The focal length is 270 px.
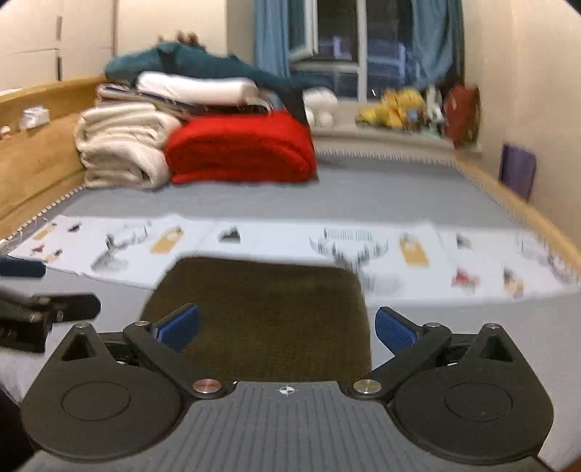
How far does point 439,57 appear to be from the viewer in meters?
1.353

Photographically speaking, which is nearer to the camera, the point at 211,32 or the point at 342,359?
the point at 342,359

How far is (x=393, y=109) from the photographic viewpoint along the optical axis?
1.422 m

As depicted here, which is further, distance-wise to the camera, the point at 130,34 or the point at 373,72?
the point at 373,72

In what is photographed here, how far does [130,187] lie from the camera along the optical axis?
41.76 inches

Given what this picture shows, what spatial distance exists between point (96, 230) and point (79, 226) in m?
0.116

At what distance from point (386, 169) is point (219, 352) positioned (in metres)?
1.143

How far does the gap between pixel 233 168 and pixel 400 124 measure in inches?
41.02

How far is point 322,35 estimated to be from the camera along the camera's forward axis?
5.801 feet

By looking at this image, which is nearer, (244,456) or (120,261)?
(244,456)

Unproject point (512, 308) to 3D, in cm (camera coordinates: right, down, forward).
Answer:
(46.8, 13.6, 41.6)

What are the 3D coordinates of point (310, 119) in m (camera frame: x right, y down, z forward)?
(0.117, -0.679, 1.392)

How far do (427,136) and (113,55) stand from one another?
79.54 inches

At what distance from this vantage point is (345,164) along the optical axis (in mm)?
1241

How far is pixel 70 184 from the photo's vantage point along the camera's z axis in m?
1.013

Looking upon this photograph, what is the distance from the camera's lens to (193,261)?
16.92 inches

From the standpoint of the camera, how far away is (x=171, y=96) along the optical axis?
0.972 m
